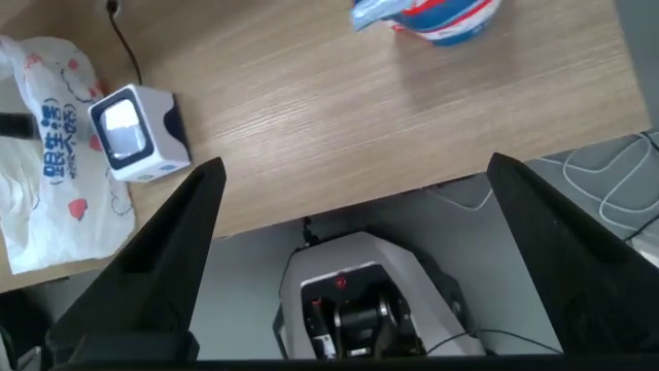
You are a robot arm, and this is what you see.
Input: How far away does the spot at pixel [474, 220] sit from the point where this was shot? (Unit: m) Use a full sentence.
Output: Seen from the camera, the spot at pixel [474, 220] lies at a depth of 1.047 m.
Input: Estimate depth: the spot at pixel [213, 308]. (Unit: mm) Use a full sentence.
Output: The range from the camera to the spot at pixel [213, 308] is 1362 mm.
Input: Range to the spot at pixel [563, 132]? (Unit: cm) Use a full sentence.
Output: The distance between the lens and the spot at pixel [563, 132] is 31.9 cm.
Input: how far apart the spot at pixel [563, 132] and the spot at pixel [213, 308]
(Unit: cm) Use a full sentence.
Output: The real-world distance between the spot at pixel [563, 132] and the spot at pixel [213, 308] is approximately 138.0 cm.
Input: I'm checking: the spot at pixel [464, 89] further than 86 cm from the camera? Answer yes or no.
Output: No
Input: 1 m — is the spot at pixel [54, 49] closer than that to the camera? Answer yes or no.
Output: Yes
